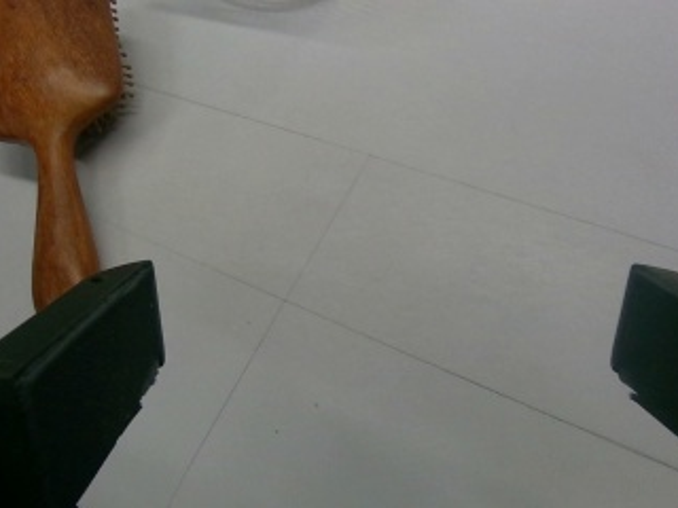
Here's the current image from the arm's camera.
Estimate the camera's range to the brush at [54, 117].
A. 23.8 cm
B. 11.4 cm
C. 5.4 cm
A
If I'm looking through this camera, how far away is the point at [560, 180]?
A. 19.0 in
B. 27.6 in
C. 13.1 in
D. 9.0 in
D
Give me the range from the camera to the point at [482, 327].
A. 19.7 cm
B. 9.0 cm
A
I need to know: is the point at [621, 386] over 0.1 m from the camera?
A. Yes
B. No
A
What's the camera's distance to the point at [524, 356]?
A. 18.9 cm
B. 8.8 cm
A
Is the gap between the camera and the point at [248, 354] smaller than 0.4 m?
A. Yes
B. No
A
